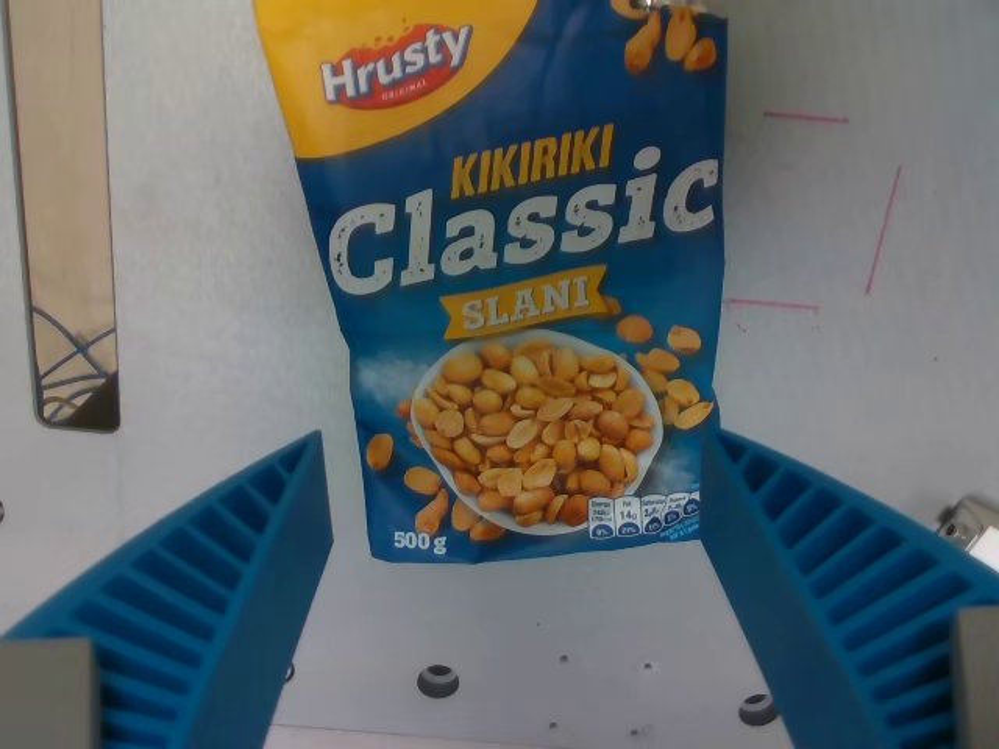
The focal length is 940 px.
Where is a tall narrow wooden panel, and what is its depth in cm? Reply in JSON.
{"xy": [67, 202], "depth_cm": 33.1}
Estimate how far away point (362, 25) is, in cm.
28.1
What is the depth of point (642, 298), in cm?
30.3
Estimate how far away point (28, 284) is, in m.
0.344
